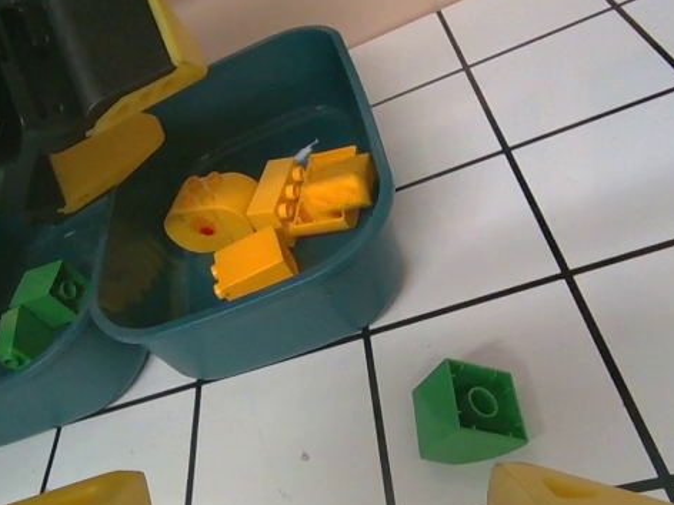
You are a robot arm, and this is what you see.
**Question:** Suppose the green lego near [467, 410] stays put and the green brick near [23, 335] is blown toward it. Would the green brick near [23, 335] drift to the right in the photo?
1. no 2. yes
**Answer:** 2

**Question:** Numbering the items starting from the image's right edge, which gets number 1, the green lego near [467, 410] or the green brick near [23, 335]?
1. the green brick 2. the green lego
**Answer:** 2

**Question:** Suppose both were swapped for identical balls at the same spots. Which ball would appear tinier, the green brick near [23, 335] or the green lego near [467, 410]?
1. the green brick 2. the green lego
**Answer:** 1

